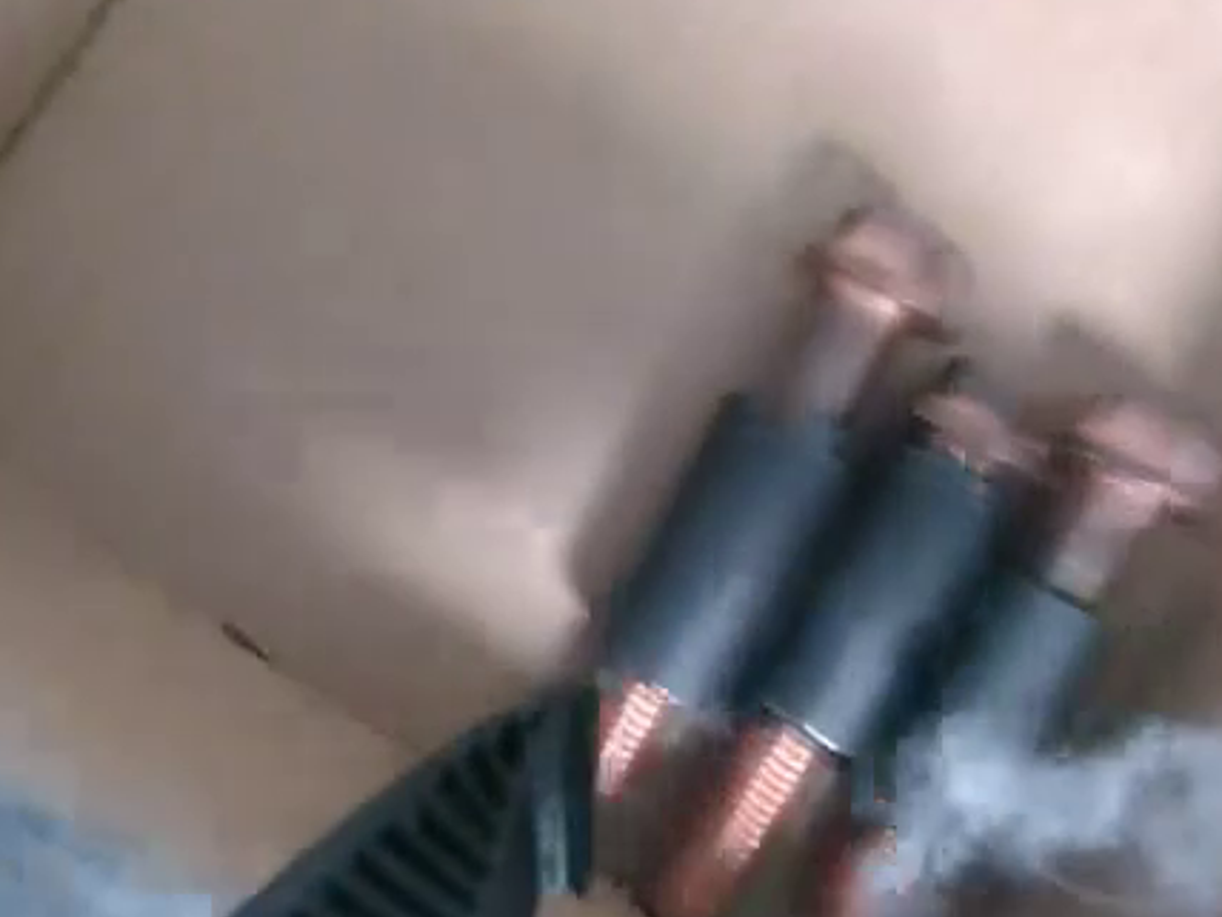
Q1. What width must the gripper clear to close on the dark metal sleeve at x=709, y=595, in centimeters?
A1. 1.9 centimeters

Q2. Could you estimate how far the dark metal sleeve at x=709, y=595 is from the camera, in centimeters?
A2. I'd estimate 15.6 centimeters.

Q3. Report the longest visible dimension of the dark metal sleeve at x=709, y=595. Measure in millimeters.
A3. I make the dark metal sleeve at x=709, y=595 about 36 millimeters.

